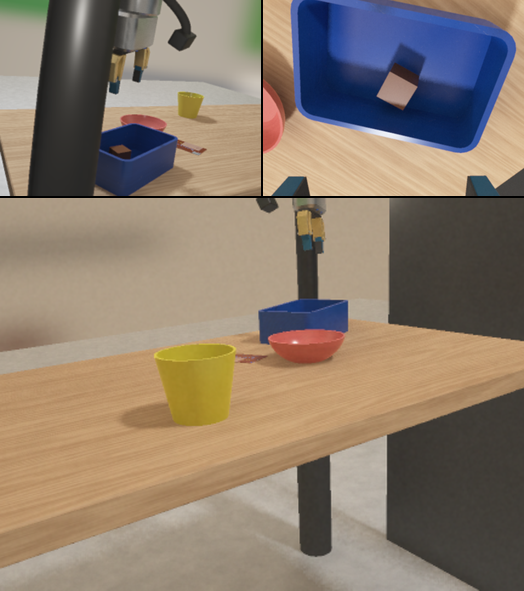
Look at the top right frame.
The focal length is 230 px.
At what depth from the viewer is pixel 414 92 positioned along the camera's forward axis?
25.7cm

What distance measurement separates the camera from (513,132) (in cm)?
26.1

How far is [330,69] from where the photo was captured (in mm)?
262

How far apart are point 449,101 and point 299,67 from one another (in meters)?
0.16

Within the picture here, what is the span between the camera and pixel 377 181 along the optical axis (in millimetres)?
331

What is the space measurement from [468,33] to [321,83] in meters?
0.17

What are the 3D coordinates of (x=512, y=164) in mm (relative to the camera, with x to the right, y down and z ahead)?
(151, 85, 281)

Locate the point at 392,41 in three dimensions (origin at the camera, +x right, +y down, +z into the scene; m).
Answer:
(-0.001, -0.058, 0.237)

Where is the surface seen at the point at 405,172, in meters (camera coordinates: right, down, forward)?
(0.017, 0.104, 0.315)

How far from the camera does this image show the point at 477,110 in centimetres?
21.4

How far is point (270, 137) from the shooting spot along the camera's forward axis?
0.30m

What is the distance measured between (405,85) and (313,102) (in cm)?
9.7

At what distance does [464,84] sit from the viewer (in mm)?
243

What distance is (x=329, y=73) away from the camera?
265mm

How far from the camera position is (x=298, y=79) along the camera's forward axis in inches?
8.19
